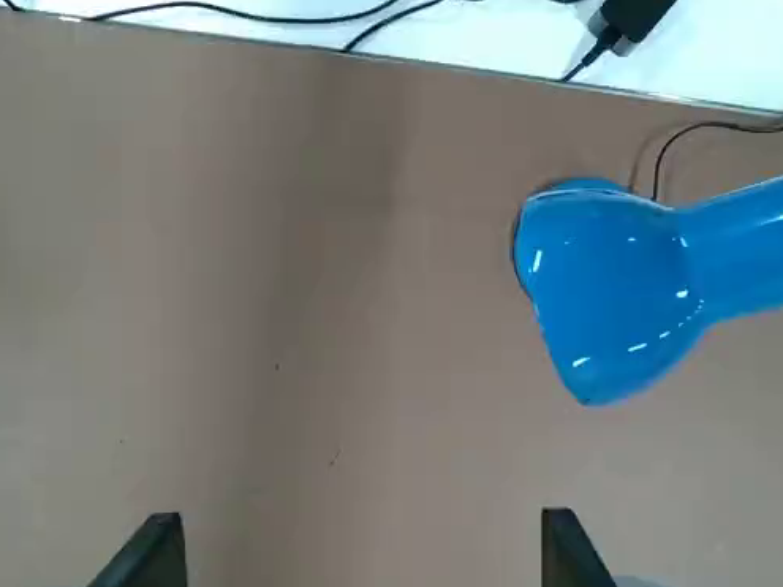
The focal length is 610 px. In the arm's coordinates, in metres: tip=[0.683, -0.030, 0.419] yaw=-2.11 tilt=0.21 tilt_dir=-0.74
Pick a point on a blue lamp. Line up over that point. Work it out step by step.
Blue lamp: pixel (627, 277)
Going straight down, the gripper lands at: (376, 399)
Offset right in the image ≈ 0.108 m
Offset up in the image ≈ 0.073 m
Image right, in the arm's axes = (cos(yaw), sin(yaw)) = (cos(-2.11), sin(-2.11)) = (-0.513, -0.858)
Image up, in the arm's axes = (-sin(yaw), cos(yaw)) = (0.858, -0.513)
Move = offset right × image right + offset up × image up = 0.108 × (-0.513, -0.858) + 0.073 × (0.858, -0.513) = (0.007, -0.130) m
New position = tip + move = (0.683, -0.030) + (0.007, -0.130) = (0.690, -0.160) m
Distance to move = √(0.007² + (-0.130)²) = 0.130 m
Lined up before the move (within 0.02 m)? 0.130 ≥ 0.02, so no
